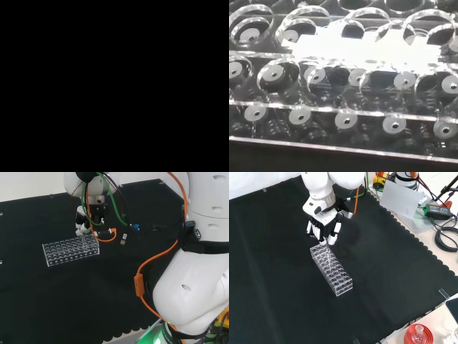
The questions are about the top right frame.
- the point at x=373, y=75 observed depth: 22.4 cm.
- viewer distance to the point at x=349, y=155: 24.7 cm.
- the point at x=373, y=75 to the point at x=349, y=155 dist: 4.4 cm.
